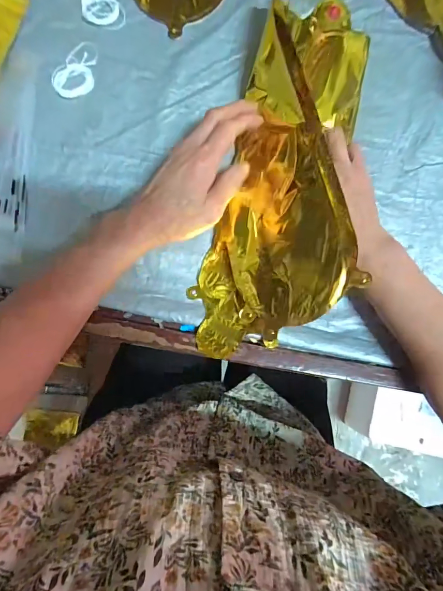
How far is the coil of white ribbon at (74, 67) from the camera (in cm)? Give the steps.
Edges: (80, 43), (79, 97)
Actual size ≈ 6.0 cm
Size in pixels = sqrt((80 - 79)^2 + (97 - 43)^2) = 54 px
Focal length ≈ 350 px
Distance from the camera = focal length * actual size / size in pixels = 350 * 6.0 / 54 = 38.9 cm
